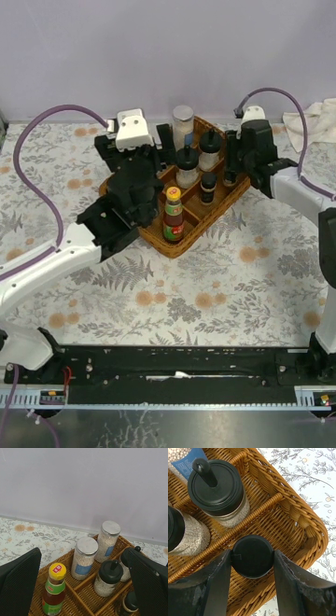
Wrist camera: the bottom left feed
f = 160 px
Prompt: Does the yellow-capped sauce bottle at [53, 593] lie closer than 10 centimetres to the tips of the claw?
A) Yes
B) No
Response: B

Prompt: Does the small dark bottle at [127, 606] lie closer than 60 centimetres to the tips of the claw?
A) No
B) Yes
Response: B

